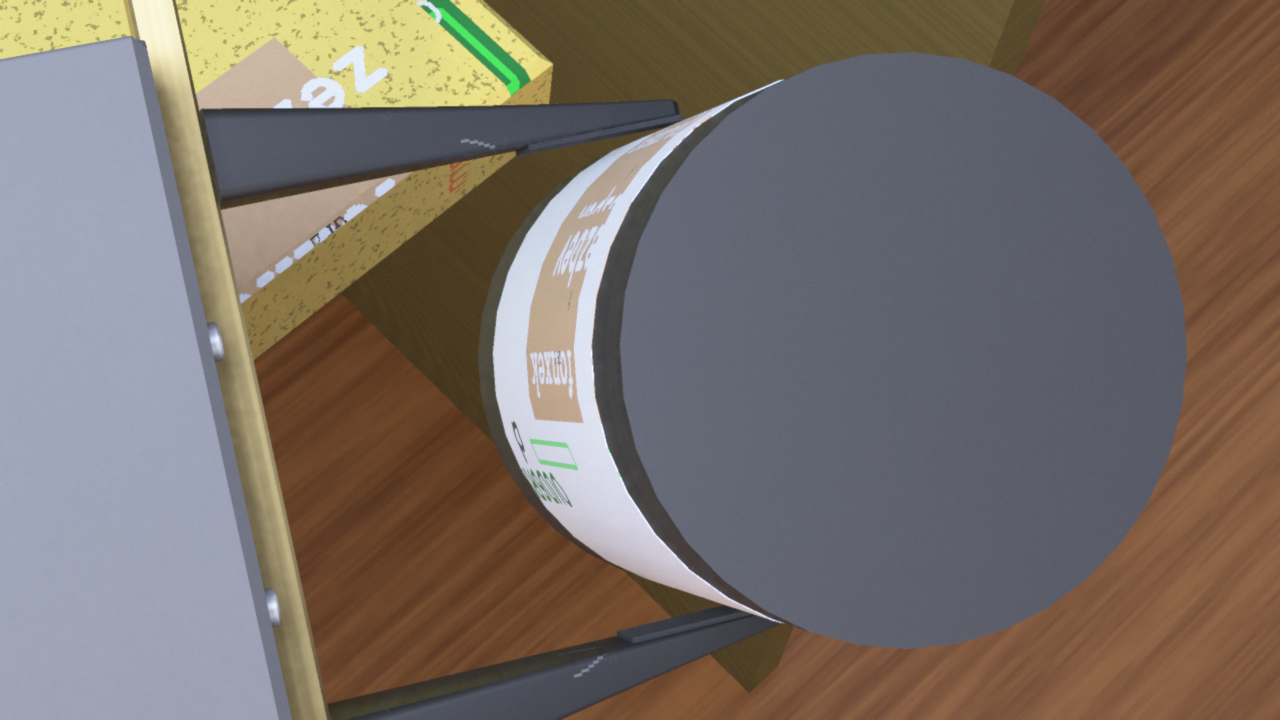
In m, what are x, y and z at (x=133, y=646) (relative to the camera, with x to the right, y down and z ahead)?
(-0.061, 0.035, 0.305)

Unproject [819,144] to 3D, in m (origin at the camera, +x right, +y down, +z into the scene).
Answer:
(0.020, -0.024, 0.280)

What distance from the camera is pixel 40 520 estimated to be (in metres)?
0.303

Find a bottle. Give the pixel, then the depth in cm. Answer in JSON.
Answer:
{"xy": [845, 352], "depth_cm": 28.1}

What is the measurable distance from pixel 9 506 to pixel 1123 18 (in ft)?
3.850

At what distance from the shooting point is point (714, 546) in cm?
27.7

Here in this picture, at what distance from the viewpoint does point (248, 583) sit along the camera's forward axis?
0.309 metres

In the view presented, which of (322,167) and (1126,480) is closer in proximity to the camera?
(1126,480)

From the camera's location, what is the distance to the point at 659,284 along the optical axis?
276 millimetres

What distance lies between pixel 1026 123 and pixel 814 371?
0.124 feet

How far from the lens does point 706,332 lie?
0.910 feet

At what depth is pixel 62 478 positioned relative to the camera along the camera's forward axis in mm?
304

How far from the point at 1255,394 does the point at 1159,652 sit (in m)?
0.157

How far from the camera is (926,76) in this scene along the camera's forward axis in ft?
0.929

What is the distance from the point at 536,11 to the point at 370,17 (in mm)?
411

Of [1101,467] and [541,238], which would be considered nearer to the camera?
[1101,467]

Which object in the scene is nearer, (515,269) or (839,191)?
(839,191)

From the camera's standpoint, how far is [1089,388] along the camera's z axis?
287mm
